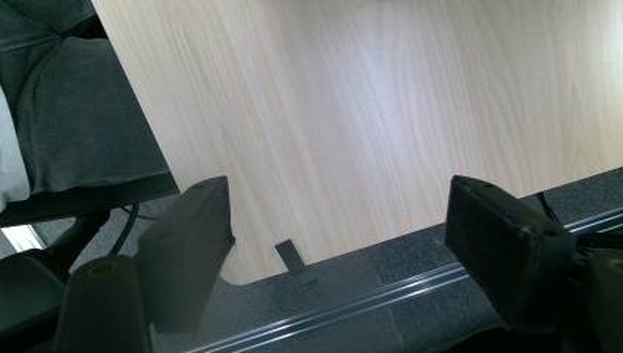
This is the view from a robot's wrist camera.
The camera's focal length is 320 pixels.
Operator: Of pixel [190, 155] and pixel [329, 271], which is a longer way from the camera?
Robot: pixel [329, 271]
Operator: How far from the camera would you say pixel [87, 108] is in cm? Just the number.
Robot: 39.0
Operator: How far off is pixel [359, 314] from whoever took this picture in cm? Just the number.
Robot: 120.2
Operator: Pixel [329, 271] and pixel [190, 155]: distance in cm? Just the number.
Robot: 90.9
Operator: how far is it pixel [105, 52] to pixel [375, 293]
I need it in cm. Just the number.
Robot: 109.1
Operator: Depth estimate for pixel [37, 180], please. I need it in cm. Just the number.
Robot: 42.4
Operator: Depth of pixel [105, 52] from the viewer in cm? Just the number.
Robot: 40.7
